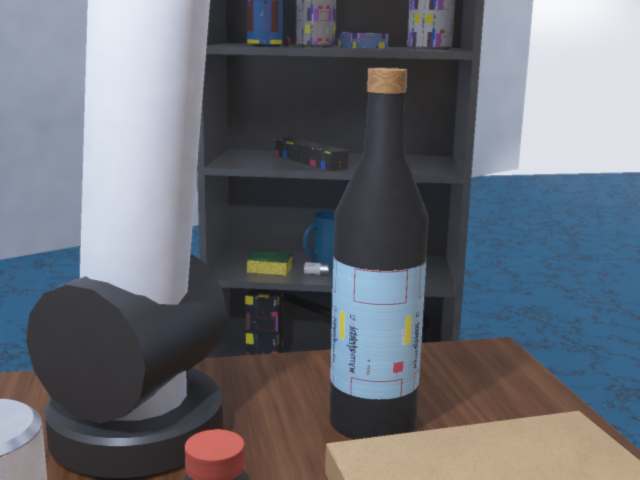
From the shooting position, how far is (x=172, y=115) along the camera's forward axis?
53.0 centimetres

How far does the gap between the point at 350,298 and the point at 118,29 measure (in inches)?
10.43

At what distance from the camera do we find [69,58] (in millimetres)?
3286

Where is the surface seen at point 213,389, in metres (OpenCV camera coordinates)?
(-0.090, 0.126, 0.646)

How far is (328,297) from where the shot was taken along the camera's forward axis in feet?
6.005

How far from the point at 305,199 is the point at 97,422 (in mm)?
1224

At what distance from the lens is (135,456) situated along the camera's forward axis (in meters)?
0.569

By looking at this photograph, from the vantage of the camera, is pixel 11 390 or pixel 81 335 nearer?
pixel 81 335

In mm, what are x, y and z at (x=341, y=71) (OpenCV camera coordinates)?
(47, -371, 1685)

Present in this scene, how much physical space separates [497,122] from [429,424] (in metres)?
4.913

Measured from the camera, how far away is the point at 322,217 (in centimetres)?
173.5

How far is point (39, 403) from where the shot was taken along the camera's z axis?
0.689 meters

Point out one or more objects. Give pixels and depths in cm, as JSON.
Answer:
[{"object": "bottle", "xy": [378, 277], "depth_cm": 59.6}]

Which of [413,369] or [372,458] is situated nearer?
[372,458]

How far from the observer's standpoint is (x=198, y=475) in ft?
1.255

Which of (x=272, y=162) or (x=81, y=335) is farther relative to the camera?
(x=272, y=162)

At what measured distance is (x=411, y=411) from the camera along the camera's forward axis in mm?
644

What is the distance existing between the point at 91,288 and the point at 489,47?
492.0cm
